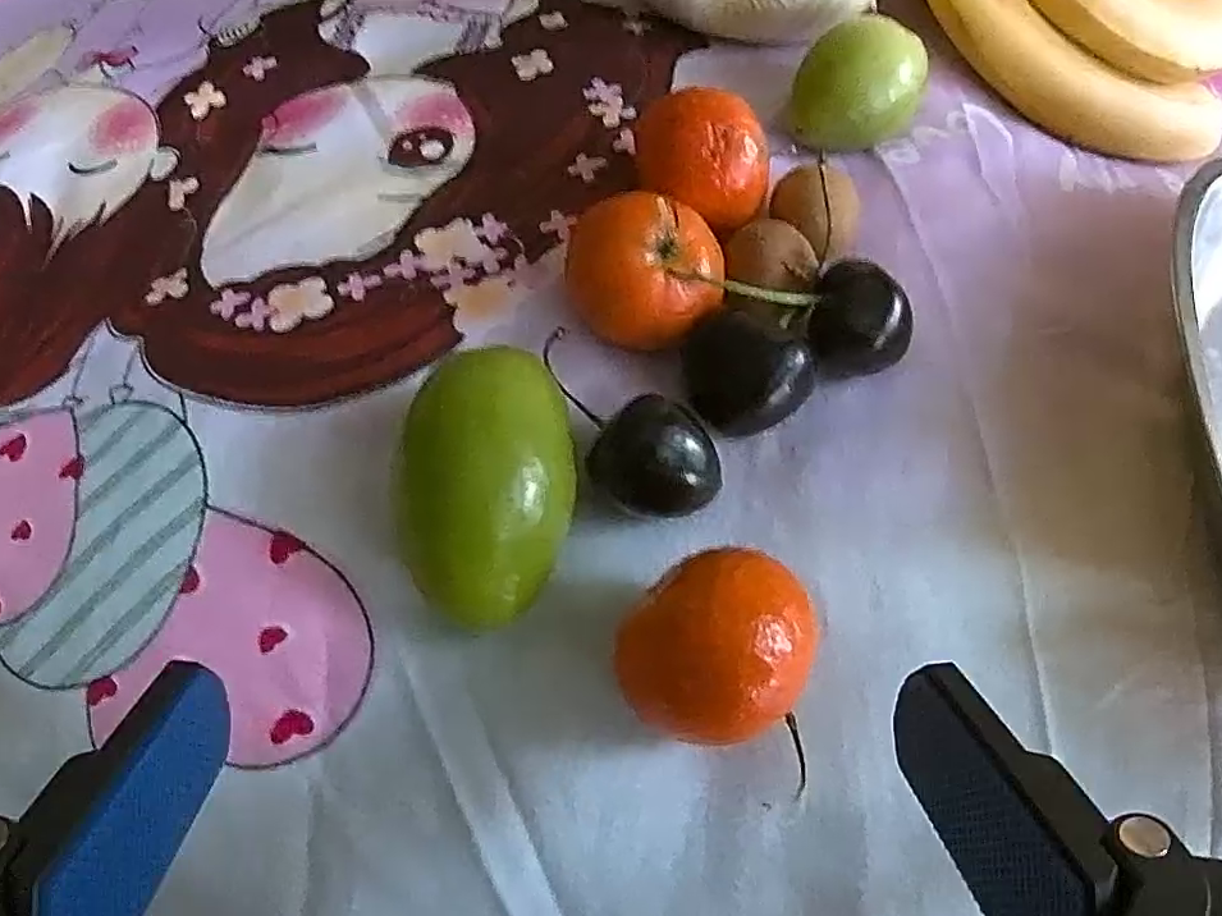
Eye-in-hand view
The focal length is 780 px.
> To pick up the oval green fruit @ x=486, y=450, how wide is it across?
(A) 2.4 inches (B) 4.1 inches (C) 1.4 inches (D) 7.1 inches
(C) 1.4 inches
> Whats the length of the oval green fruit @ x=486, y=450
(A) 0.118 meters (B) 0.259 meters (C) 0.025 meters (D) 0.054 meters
(D) 0.054 meters
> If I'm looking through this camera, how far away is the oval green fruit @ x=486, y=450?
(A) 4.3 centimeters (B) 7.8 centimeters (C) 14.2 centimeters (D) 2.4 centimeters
(C) 14.2 centimeters
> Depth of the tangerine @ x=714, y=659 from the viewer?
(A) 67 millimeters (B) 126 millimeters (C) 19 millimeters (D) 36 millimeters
(B) 126 millimeters
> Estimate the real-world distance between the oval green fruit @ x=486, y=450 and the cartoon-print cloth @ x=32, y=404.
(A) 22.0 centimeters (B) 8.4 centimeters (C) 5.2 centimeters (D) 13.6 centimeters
(D) 13.6 centimeters
